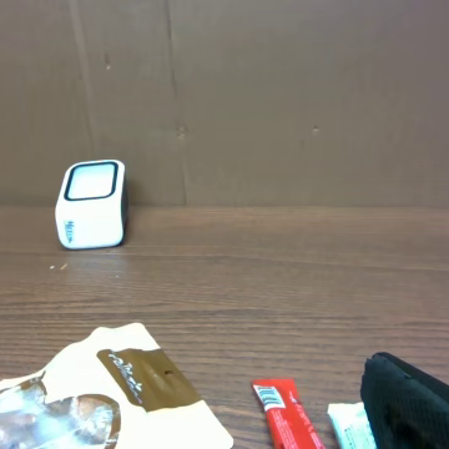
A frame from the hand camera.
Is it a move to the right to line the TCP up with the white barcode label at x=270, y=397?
Yes.
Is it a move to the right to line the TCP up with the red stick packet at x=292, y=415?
Yes.
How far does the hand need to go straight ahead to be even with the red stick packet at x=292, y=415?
12.6 cm.
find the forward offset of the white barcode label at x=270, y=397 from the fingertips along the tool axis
14.7 cm.
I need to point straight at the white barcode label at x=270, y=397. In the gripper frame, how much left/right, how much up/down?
7.3 cm to the right / 17.1 cm down.
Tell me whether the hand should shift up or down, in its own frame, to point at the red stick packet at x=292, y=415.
Down.
